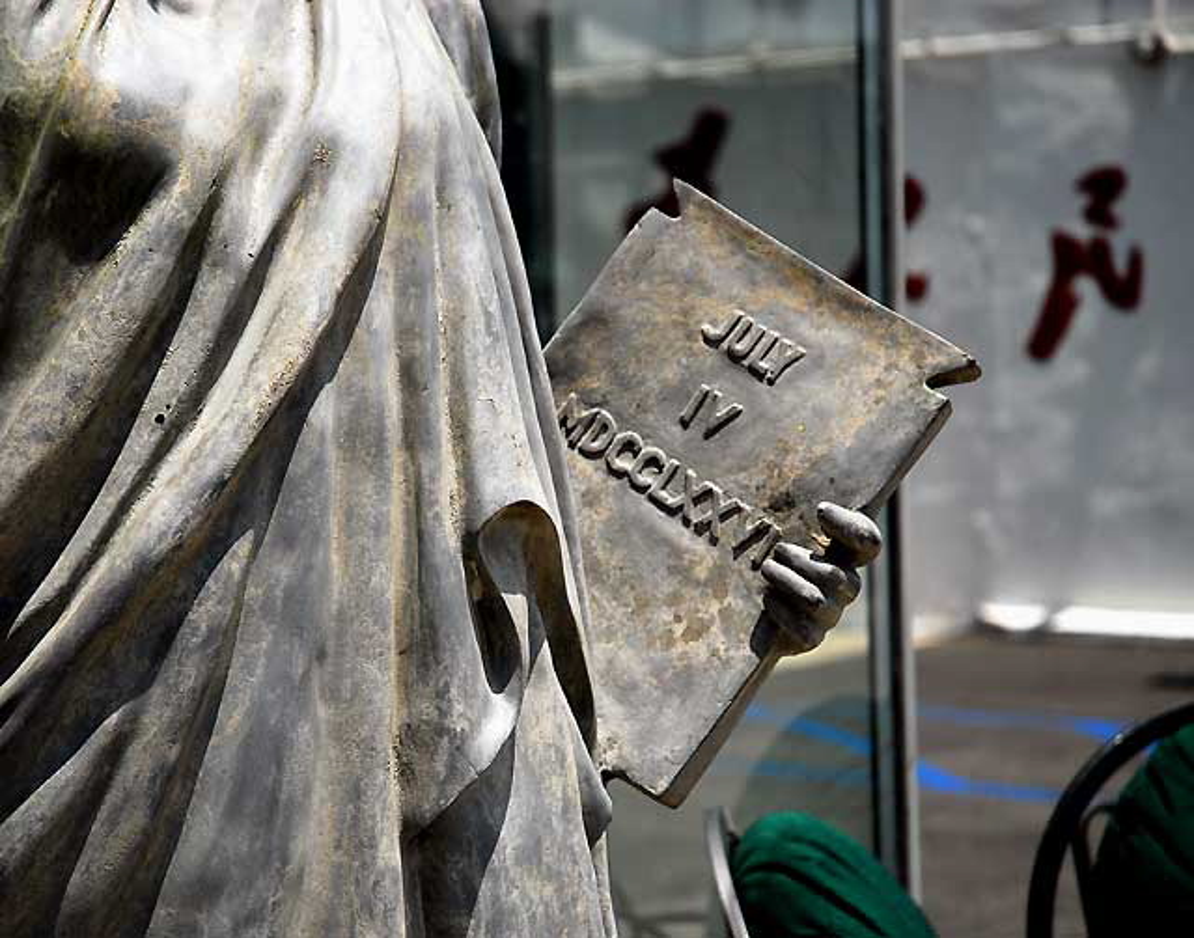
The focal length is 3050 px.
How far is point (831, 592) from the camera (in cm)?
189.6
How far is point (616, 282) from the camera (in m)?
2.02
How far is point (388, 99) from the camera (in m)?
1.68
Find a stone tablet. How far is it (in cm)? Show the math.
Location: (721, 463)
Opposite edges: (637, 782), (771, 239)
Size in the image = √((771 − 637)² + (782 − 239)²) = 559 px
Actual size ≈ 36.0 cm
Depth = focal length × actual size ÷ size in the image = 3050 × 36.0 ÷ 559 = 196.4 cm
